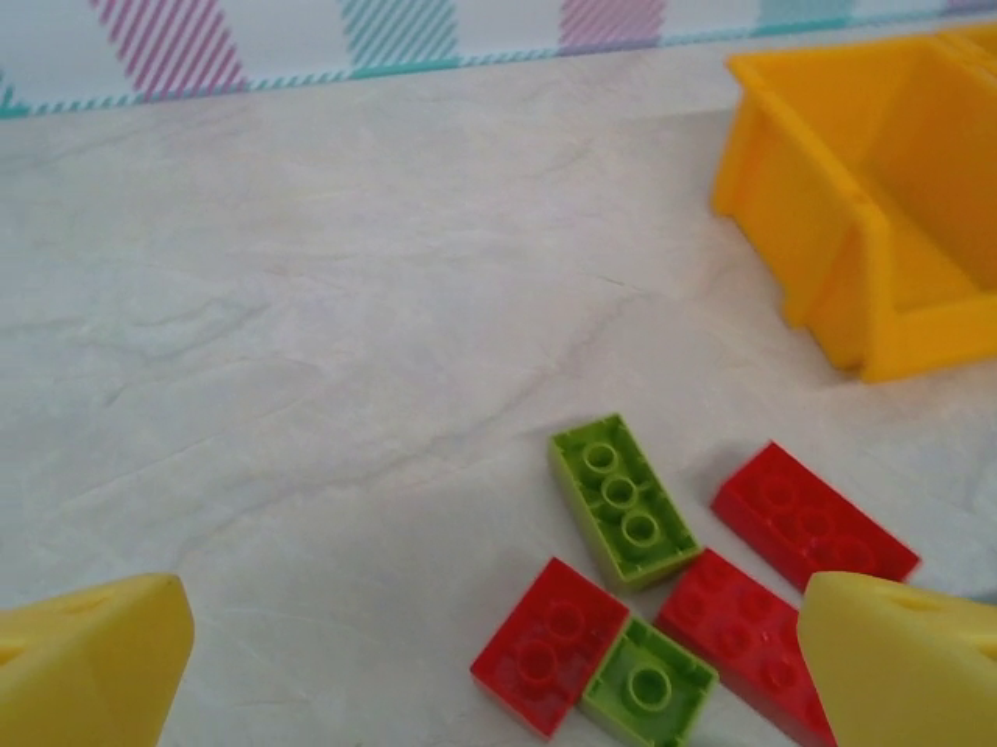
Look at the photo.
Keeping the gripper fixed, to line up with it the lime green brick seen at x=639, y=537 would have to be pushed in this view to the left.
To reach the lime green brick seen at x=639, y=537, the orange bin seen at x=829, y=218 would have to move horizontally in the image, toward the left.
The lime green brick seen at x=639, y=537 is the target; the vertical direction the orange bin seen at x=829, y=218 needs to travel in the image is down.
